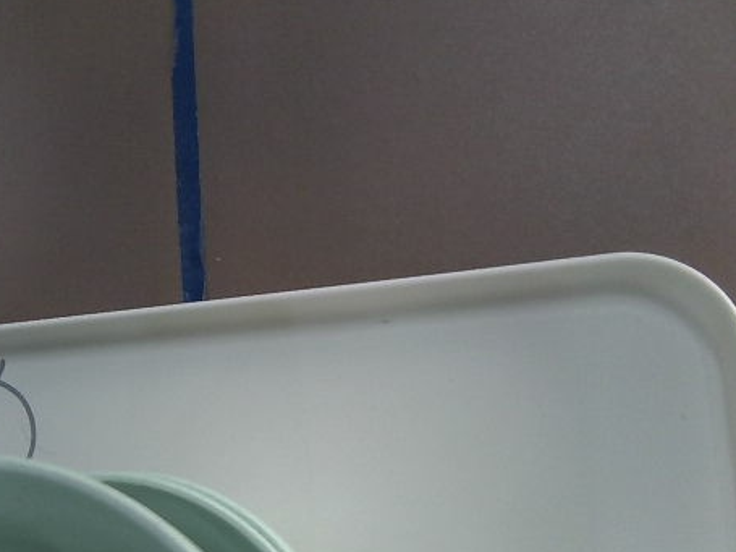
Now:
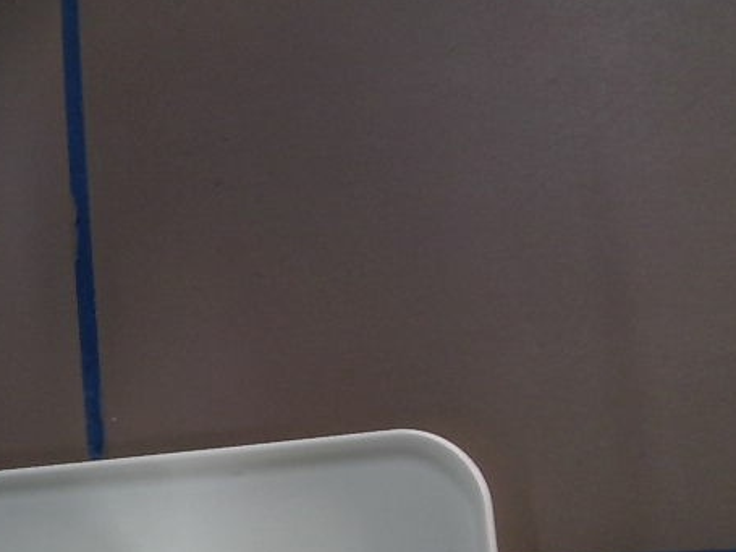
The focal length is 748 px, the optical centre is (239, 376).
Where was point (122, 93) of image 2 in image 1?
out of view
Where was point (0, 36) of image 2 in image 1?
out of view
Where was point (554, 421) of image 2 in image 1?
out of view
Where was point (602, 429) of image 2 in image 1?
out of view
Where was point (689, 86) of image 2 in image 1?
out of view
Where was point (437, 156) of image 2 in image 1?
out of view
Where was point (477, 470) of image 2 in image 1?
out of view
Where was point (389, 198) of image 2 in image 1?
out of view
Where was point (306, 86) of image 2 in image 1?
out of view
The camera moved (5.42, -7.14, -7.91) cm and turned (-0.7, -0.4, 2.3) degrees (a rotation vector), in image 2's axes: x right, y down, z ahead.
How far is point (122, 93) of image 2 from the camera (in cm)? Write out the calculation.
In image 1: out of view, so can't triangulate
Depth ≈ 38.6 cm
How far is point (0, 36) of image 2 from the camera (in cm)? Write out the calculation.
In image 1: out of view, so can't triangulate
Depth ≈ 41.1 cm
